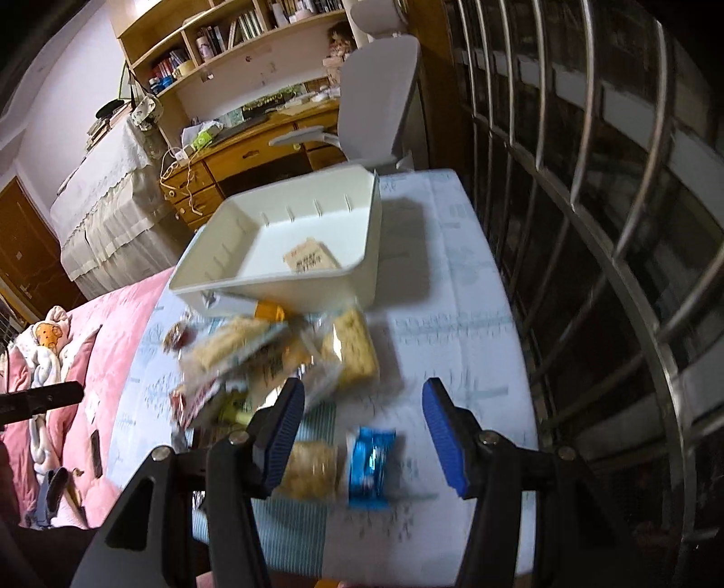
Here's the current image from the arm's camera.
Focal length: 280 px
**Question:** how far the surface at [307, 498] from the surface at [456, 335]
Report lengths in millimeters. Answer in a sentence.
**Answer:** The straight-line distance between the surface at [307, 498] and the surface at [456, 335] is 232 millimeters.

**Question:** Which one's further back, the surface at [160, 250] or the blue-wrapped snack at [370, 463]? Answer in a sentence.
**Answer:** Between the blue-wrapped snack at [370, 463] and the surface at [160, 250], the one that lies farther from the camera is the surface at [160, 250].

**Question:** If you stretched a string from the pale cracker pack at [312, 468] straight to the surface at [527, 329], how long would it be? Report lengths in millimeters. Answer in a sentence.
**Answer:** Taking depth into account, the pale cracker pack at [312, 468] and the surface at [527, 329] are 537 millimeters apart.

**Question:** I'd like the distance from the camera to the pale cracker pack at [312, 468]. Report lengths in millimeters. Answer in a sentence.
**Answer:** The pale cracker pack at [312, 468] appears at a camera distance of 227 millimeters.

